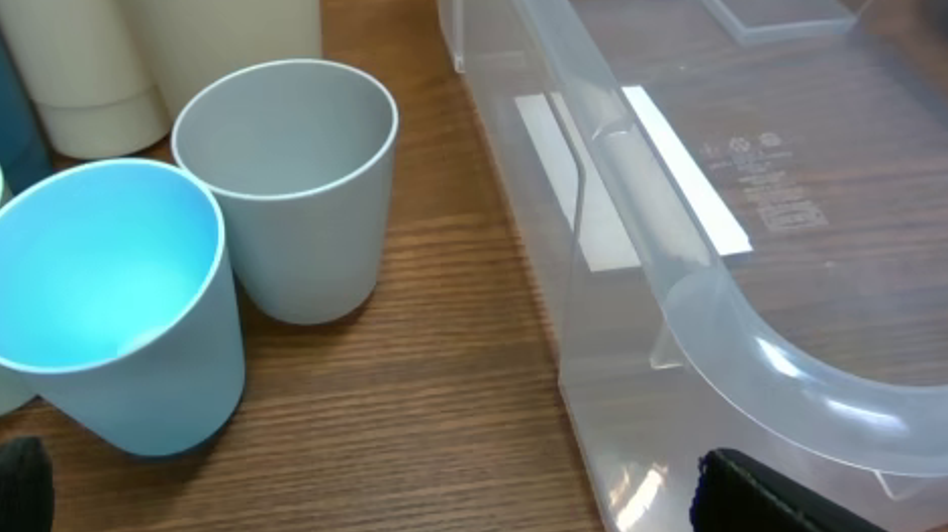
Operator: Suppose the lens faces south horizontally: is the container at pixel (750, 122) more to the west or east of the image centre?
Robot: west
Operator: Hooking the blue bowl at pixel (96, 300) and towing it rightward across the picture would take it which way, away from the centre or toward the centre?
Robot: toward the centre
